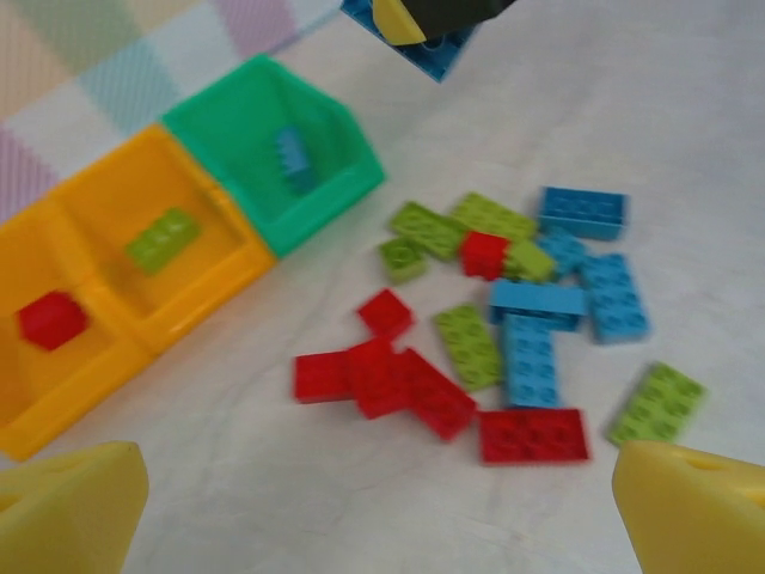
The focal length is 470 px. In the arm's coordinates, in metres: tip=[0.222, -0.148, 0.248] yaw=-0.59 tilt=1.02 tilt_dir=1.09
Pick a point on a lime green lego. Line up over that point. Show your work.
Lime green lego: pixel (471, 347)
Spot straight below the gripper: (445, 543)
Offset right in the image: about 0.029 m
Offset up in the image: about 0.123 m
Image right, in the arm's axes = (cos(yaw), sin(yaw)) = (cos(-0.59), sin(-0.59)) = (0.831, -0.556)
Image up, in the arm's axes = (-sin(yaw), cos(yaw)) = (0.556, 0.831)
Move = offset right * image right + offset up * image up = 0.029 * (0.831, -0.556) + 0.123 * (0.556, 0.831) = (0.092, 0.086) m
Target = tip + move = (0.222, -0.148) + (0.092, 0.086) = (0.314, -0.062) m
Length of the move = sqrt(0.092^2 + 0.086^2) = 0.126 m
Lined up before moving (within 0.02 m)? 0.126 >= 0.02, so no
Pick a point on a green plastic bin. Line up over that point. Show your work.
Green plastic bin: pixel (230, 124)
Spot straight below the gripper: (445, 543)
Offset right in the image: about -0.179 m
Offset up in the image: about 0.369 m
Image right, in the arm's axes = (cos(yaw), sin(yaw)) = (cos(-0.59), sin(-0.59)) = (0.831, -0.556)
Image up, in the arm's axes = (-sin(yaw), cos(yaw)) = (0.556, 0.831)
Move = offset right * image right + offset up * image up = -0.179 * (0.831, -0.556) + 0.369 * (0.556, 0.831) = (0.056, 0.406) m
Target = tip + move = (0.222, -0.148) + (0.056, 0.406) = (0.278, 0.258) m
Length of the move = sqrt(0.056^2 + 0.406^2) = 0.410 m
Lined up before moving (within 0.02 m)? 0.410 >= 0.02, so no
